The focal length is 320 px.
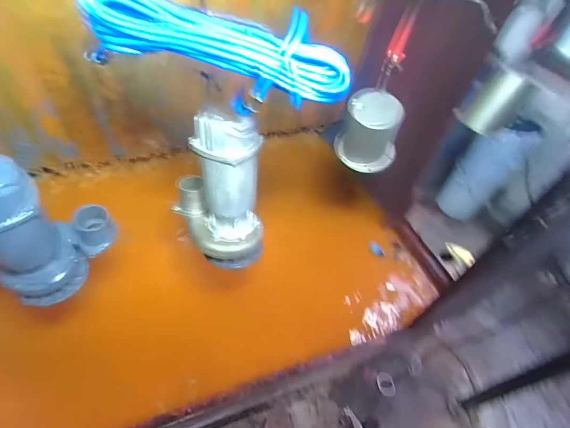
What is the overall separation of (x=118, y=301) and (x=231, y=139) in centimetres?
84.7

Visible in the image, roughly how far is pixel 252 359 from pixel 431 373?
40.70 inches

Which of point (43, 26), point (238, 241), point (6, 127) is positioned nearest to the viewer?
point (238, 241)

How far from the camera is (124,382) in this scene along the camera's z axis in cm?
106.4

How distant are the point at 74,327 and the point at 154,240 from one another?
1.292 feet

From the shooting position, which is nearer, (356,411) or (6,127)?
(6,127)

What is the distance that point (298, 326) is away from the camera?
1.13m

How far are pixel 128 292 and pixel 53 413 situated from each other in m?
0.41

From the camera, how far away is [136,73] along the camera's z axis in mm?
1187

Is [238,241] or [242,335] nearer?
[238,241]

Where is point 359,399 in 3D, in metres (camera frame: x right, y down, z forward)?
(0.343, 0.881, 1.543)

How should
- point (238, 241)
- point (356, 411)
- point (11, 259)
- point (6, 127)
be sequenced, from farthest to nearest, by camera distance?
point (356, 411)
point (6, 127)
point (238, 241)
point (11, 259)

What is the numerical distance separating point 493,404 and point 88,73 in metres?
2.37

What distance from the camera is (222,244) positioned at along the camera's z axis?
778 millimetres

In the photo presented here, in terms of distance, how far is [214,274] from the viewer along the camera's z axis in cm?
122.0

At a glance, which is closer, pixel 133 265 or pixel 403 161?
pixel 133 265

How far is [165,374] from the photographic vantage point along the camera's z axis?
3.663 ft

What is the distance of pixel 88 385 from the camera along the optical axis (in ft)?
3.34

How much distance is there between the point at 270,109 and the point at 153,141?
616 millimetres

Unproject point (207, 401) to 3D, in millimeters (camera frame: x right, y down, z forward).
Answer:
(-262, 625, 1045)

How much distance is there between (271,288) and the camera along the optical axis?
1.20 m

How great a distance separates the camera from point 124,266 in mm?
1146

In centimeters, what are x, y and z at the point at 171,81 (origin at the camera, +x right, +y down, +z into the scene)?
(-46.6, -53.8, 126.7)
